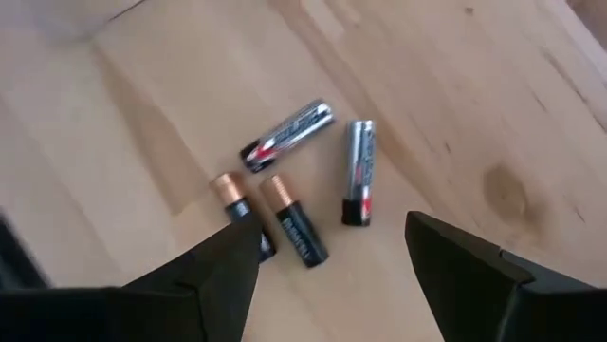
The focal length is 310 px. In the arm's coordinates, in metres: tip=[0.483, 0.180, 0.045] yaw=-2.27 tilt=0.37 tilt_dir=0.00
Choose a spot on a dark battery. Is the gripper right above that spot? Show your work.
Dark battery: pixel (294, 219)
Spot straight below the gripper: (351, 203)
Error right in the image ≈ -0.028 m
Error up in the image ≈ -0.009 m
Image right, in the arm's axes = (cos(yaw), sin(yaw)) = (cos(-2.27), sin(-2.27)) = (-0.644, -0.765)
Image up, in the arm's axes = (-sin(yaw), cos(yaw)) = (0.765, -0.644)
Move = error right × image right + error up × image up = -0.028 × (-0.644, -0.765) + (-0.009) × (0.765, -0.644) = (0.011, 0.027) m
Goal = tip + move = (0.483, 0.180) + (0.011, 0.027) = (0.494, 0.207) m
Length of the move = √(0.011² + 0.027²) = 0.029 m
Lined up (within 0.02 m)? 0.029 ≥ 0.02, so no
